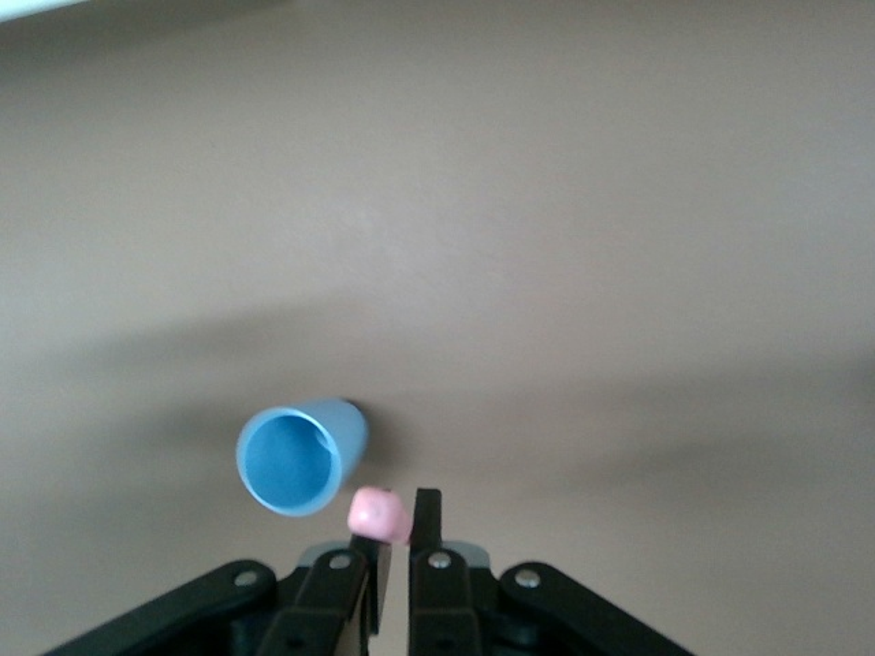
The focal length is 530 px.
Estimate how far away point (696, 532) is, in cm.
43.9
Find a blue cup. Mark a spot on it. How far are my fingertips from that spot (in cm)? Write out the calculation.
Where the fingertips would meet: pixel (406, 522), depth ≈ 16.4 cm
Blue cup: pixel (298, 451), depth ≈ 45.3 cm
Forward = object depth - fingertip depth = 45.3 - 16.4 = 28.9 cm
Right of the fingertips ≈ -11.1 cm
Down from the fingertips ≈ 4.4 cm
Straight-line distance = √(forward² + right² + down²) = √(28.9² + (-11.1)² + 4.4²) = 31.3 cm
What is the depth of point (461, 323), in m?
0.46
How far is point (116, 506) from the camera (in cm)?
54.0
